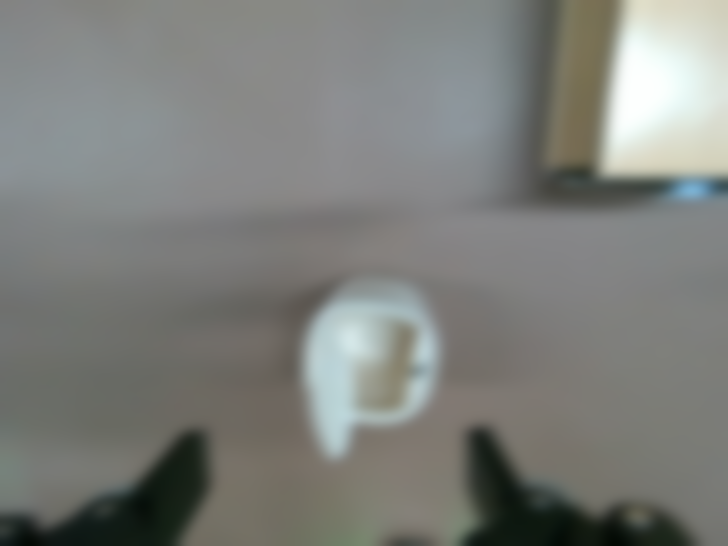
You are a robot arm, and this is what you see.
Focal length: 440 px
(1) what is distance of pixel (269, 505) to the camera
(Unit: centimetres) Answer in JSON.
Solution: {"result_cm": 67}
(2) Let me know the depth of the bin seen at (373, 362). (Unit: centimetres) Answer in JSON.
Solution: {"result_cm": 51}
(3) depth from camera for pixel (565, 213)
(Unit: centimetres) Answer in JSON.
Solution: {"result_cm": 51}
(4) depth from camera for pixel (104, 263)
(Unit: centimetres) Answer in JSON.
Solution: {"result_cm": 58}
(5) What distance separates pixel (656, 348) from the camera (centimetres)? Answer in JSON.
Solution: {"result_cm": 55}
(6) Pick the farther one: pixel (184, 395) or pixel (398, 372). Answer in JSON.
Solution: {"result": "pixel (184, 395)"}
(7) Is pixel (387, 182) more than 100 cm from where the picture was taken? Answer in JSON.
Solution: {"result": false}
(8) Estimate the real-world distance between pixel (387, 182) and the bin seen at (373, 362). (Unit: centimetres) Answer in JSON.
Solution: {"result_cm": 21}
